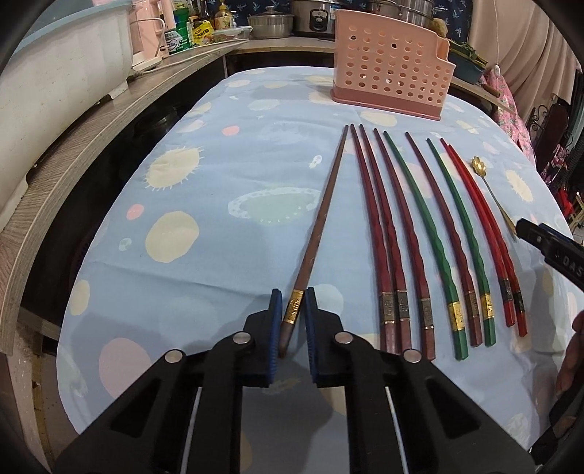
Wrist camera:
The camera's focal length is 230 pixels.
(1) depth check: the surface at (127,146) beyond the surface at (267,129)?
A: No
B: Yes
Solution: B: Yes
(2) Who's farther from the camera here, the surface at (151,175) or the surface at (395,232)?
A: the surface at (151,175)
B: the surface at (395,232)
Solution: A: the surface at (151,175)
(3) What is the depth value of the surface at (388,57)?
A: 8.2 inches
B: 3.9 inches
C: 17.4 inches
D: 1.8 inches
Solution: A: 8.2 inches
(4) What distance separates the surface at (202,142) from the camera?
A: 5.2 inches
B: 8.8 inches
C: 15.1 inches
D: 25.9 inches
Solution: B: 8.8 inches
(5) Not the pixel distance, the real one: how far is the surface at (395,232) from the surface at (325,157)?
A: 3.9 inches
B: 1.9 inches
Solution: A: 3.9 inches
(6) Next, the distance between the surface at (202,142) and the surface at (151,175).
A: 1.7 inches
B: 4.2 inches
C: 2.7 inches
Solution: C: 2.7 inches
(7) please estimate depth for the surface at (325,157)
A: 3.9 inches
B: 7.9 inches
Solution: B: 7.9 inches
